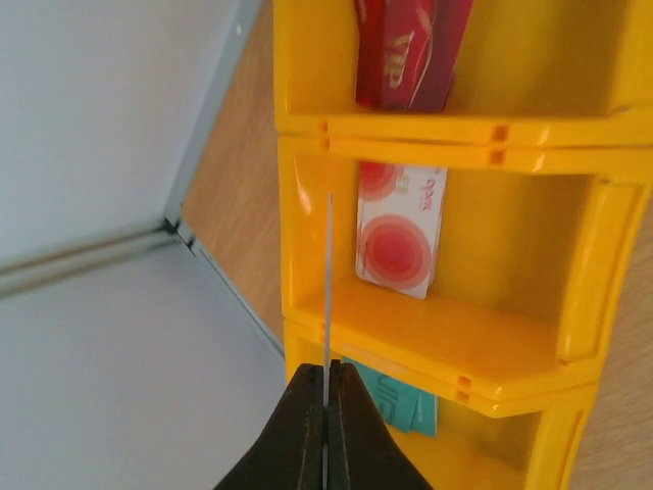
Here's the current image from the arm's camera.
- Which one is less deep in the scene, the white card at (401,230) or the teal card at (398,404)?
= white card
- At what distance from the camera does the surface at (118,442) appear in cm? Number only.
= 34.3
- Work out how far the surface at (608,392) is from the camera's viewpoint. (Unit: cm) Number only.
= 23.4
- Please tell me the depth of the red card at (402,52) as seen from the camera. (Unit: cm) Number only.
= 22.9
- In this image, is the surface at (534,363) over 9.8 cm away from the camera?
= Yes
